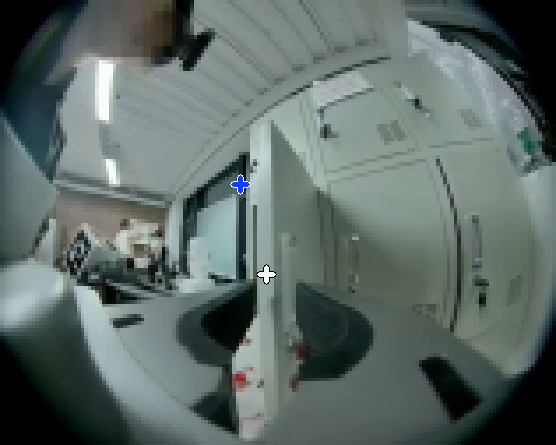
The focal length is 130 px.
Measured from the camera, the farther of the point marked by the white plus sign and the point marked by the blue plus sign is the point marked by the blue plus sign.
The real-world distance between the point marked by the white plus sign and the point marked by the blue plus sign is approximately 1.81 m.
